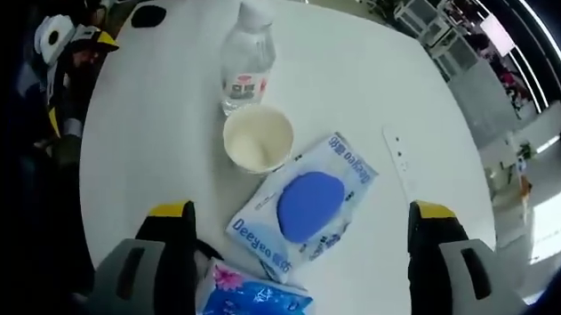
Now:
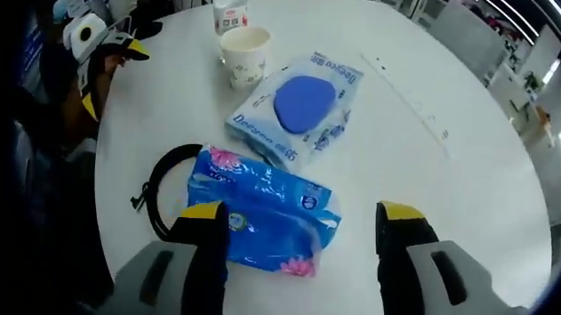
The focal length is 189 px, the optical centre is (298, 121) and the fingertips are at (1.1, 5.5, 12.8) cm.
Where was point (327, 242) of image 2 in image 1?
out of view
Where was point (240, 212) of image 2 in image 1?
[240, 314]
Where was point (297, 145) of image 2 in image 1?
[293, 256]
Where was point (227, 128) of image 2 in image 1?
[225, 231]
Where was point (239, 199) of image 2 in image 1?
[240, 310]
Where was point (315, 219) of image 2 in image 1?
out of view
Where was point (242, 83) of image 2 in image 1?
[246, 172]
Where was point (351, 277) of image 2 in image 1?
out of view
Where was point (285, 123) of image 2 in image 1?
[286, 230]
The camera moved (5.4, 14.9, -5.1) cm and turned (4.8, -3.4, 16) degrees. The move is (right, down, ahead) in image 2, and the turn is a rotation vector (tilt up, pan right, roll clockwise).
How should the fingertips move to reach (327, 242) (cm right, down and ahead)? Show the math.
In image 1: out of view, so can't triangulate
Depth by eye ≈ 12.8 cm
Right of the camera ≈ 2.4 cm
Down from the camera ≈ 9.7 cm
From the fingertips = (right, down, depth) - fingertips = (2.4, 9.7, 12.8) - (1.1, 5.5, 12.8) = (1.3, 4.2, 0.0) cm
Between the fingers? no
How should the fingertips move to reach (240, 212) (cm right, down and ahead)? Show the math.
In image 1: (240, 314)
Lens distortion: too large to triangulate
Depth by eye ≈ 13.4 cm
Right of the camera ≈ -4.6 cm
Down from the camera ≈ 7.3 cm
From the fingertips = (right, down, depth) - fingertips = (-4.6, 7.3, 13.4) - (1.1, 5.5, 12.8) = (-5.7, 1.8, 0.6) cm
Between the fingers? no
